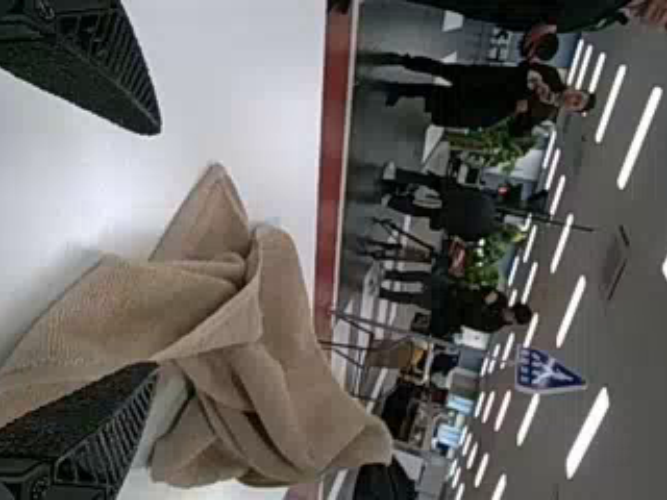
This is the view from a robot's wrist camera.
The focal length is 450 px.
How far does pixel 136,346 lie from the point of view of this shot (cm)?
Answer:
Around 31.1 centimetres
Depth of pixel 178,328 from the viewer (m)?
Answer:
Around 0.335 metres
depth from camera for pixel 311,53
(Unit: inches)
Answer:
Around 20.4 inches
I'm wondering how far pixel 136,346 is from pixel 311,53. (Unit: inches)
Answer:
Around 14.8 inches
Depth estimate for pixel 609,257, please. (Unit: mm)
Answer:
Around 5532 millimetres
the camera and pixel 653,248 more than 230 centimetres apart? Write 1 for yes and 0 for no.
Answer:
1
